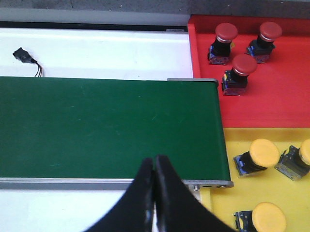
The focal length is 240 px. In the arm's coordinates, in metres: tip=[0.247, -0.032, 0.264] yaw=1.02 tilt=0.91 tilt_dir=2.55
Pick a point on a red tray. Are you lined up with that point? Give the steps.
Red tray: at (286, 92)
Where the gripper would land if it went straight down: (151, 222)
Error right in the image ≈ 0.247 m
Error up in the image ≈ 0.221 m
Image right, in the arm's axes = (cos(yaw), sin(yaw)) = (cos(1.02), sin(1.02)) = (0.523, 0.852)
Image up, in the arm's axes = (-sin(yaw), cos(yaw)) = (-0.852, 0.523)
Move = error right × image right + error up × image up = 0.247 × (0.523, 0.852) + 0.221 × (-0.852, 0.523) = (-0.059, 0.326) m
Goal = tip + move = (0.247, -0.032) + (-0.059, 0.326) = (0.188, 0.294) m
Distance to move = √((-0.059)² + 0.326²) = 0.331 m
Lined up (within 0.02 m)? 0.331 ≥ 0.02, so no
